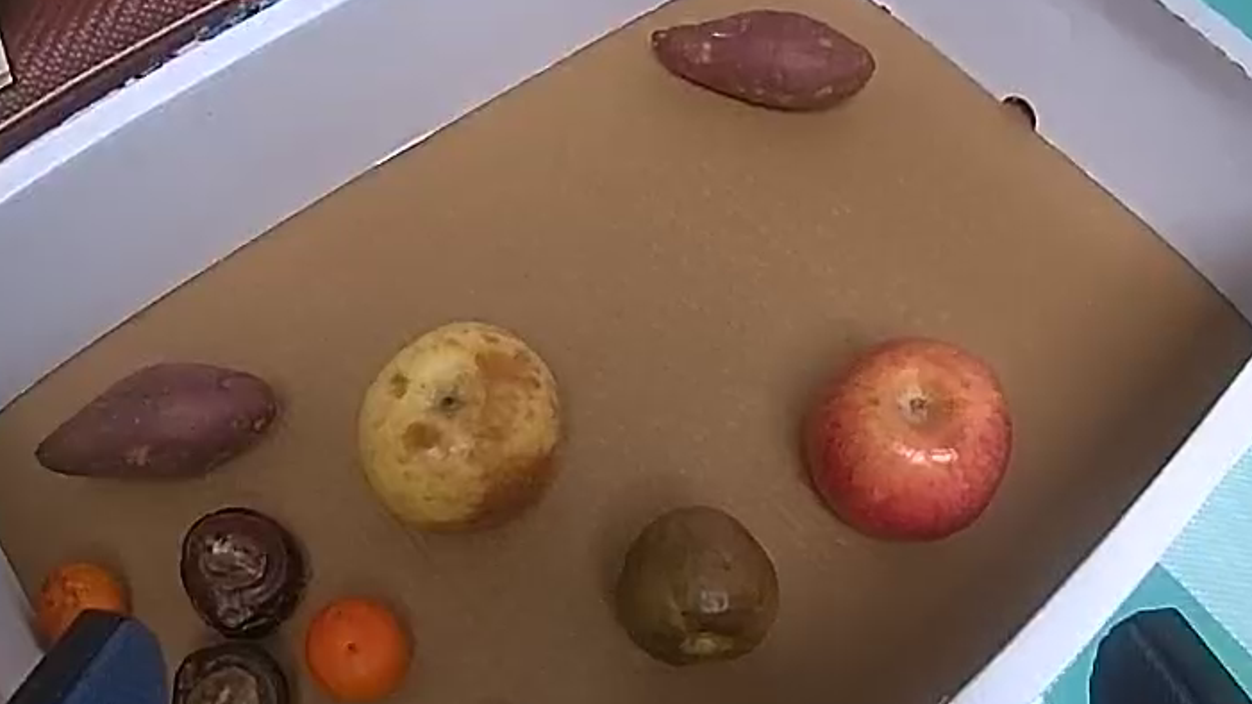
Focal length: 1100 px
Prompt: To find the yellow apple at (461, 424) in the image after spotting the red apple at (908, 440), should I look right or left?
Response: Left

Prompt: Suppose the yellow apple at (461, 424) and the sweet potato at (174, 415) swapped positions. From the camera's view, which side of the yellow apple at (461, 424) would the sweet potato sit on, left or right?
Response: Right

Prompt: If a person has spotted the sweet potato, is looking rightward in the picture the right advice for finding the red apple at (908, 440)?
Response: Yes

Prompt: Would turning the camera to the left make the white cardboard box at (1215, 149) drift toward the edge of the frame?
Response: Yes

